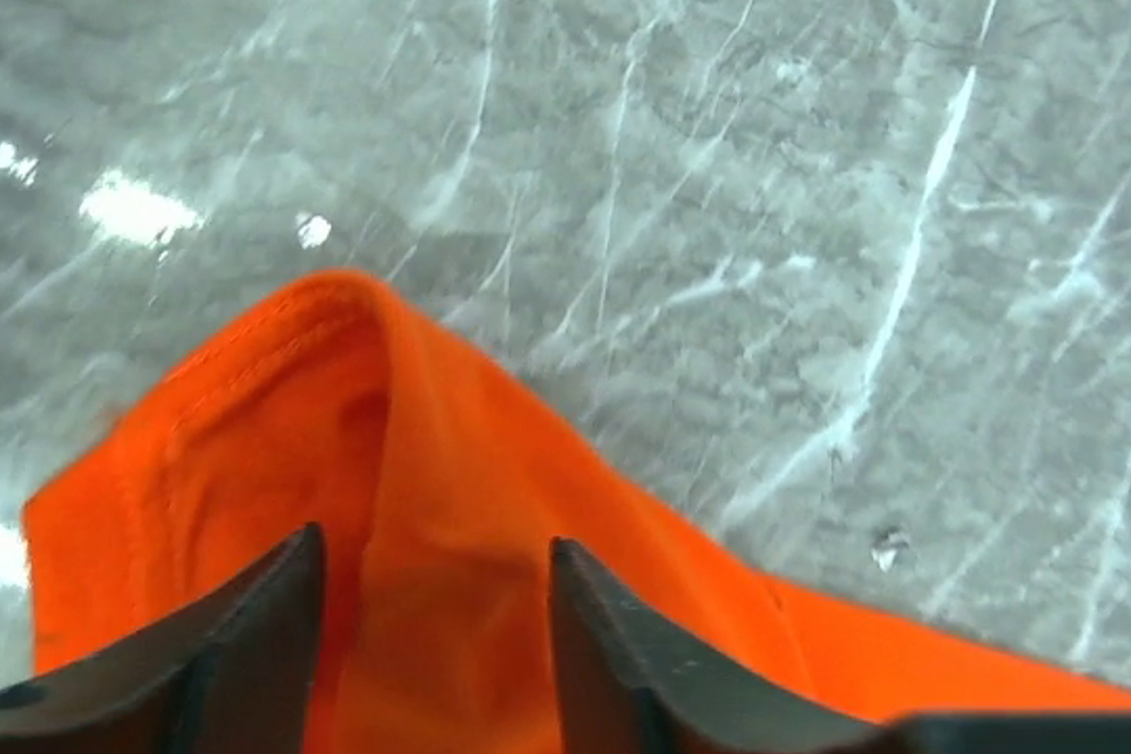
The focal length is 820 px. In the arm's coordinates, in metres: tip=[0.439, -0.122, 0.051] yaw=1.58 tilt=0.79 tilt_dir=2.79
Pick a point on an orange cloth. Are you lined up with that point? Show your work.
Orange cloth: pixel (334, 409)
Going straight down, the gripper lands at: (433, 551)
Error right in the picture ≈ -0.014 m
Error up in the picture ≈ 0.024 m
Picture right, in the arm's axes = (cos(yaw), sin(yaw)) = (cos(1.58), sin(1.58)) = (-0.009, 1.000)
Picture up, in the arm's axes = (-sin(yaw), cos(yaw)) = (-1.000, -0.009)
Move = error right · picture right + error up · picture up = -0.014 · (-0.009, 1.000) + 0.024 · (-1.000, -0.009) = (-0.024, -0.014) m
New position = tip + move = (0.439, -0.122) + (-0.024, -0.014) = (0.415, -0.136) m
Distance to move = √((-0.024)² + (-0.014)²) = 0.028 m
Lined up (within 0.02 m)? 0.028 ≥ 0.02, so no
